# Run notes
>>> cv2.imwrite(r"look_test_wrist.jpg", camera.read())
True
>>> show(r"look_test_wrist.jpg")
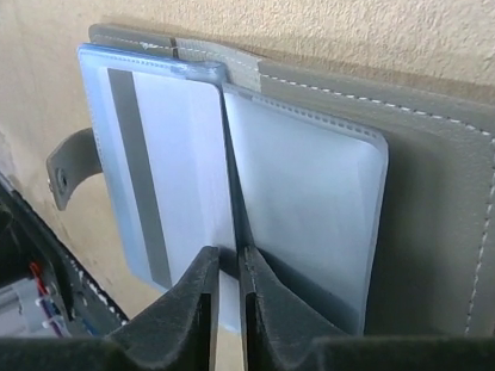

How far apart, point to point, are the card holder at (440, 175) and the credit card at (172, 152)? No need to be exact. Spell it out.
Eight centimetres.

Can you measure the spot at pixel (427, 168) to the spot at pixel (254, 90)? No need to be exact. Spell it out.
Five centimetres.

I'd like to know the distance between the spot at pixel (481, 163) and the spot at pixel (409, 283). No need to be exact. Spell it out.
Three centimetres.

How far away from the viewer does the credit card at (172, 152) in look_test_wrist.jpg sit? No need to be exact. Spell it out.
Fifteen centimetres.

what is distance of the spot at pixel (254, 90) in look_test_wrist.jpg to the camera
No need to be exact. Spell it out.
Twelve centimetres.

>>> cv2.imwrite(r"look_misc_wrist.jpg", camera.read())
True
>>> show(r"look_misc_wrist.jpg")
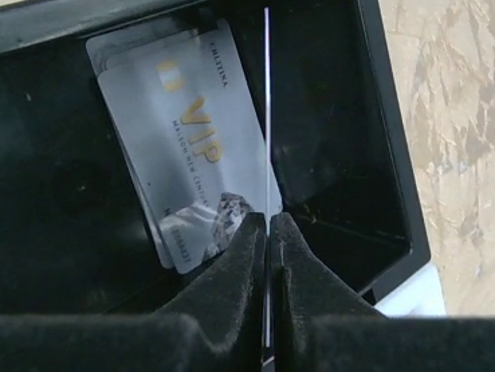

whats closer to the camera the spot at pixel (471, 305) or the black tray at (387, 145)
The black tray at (387, 145).

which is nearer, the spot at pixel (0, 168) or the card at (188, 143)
The spot at pixel (0, 168).

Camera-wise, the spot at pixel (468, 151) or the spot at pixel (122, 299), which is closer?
The spot at pixel (122, 299).

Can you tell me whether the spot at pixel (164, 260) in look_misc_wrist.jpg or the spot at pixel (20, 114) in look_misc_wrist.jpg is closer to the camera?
The spot at pixel (20, 114) in look_misc_wrist.jpg.

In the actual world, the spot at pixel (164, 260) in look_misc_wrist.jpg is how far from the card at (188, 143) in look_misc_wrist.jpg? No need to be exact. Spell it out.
Five centimetres.

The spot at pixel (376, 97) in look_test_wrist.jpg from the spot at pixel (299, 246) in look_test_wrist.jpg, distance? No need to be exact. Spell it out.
Four centimetres.

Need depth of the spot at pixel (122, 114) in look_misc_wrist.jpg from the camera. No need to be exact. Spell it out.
Nineteen centimetres.

